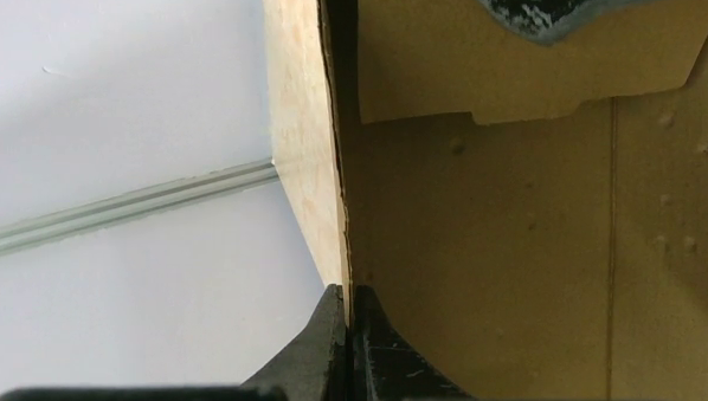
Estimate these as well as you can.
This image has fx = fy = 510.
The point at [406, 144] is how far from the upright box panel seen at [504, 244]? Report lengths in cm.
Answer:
5
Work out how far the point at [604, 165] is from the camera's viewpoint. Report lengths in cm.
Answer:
17
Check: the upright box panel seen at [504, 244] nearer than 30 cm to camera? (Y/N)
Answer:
Y
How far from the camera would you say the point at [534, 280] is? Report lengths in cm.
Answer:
18
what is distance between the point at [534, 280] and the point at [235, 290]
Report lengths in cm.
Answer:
62
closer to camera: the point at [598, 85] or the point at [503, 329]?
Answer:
point at [598, 85]
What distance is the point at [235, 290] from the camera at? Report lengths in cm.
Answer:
74
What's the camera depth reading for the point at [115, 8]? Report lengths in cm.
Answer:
56
